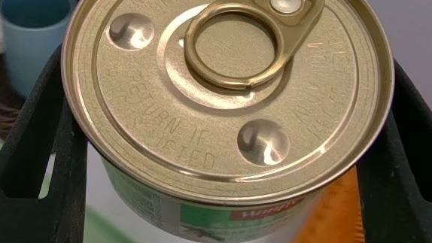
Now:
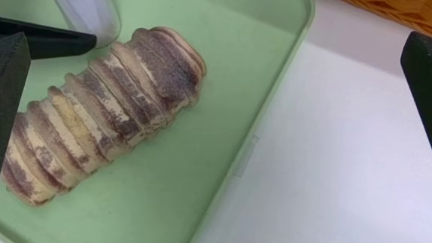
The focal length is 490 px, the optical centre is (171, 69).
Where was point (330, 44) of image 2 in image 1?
out of view
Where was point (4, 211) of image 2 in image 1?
out of view
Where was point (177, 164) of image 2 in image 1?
out of view
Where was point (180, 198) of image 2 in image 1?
out of view
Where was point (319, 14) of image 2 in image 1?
out of view
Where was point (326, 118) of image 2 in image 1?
out of view
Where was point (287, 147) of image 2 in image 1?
out of view
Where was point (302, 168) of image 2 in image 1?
out of view
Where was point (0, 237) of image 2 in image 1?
out of view
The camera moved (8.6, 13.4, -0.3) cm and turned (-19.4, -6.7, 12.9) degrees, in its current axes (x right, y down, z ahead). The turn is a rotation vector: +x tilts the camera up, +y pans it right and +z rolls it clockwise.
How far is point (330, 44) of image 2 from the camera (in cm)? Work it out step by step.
Same point in image 1: out of view, so can't triangulate
Estimated depth ≈ 36.0 cm
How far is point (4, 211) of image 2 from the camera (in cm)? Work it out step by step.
Same point in image 1: out of view, so can't triangulate
Estimated depth ≈ 33.1 cm
